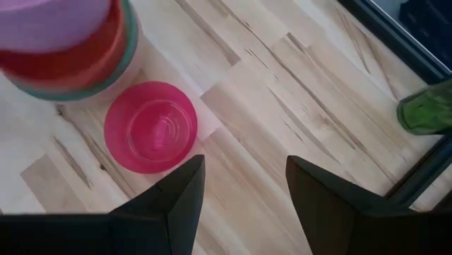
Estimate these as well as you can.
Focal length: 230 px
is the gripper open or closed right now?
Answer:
it's open, with a clear gap between the fingers.
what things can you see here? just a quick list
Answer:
bowls, a wooden surface, a green object, dark gripper fingers
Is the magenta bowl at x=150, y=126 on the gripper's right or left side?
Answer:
Left.
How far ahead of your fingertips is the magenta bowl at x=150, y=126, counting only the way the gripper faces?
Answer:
Approximately 21.3 centimeters.
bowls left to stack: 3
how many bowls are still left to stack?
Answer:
3 bowls
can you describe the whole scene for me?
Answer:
a pale wood-patterned surface is seen from above, with a small pink bowl on it next to a stack of colorful bowls at the upper left. on the right there's a dark-edged thing with a green object by it. two dark gripper fingers poke in from the bottom.
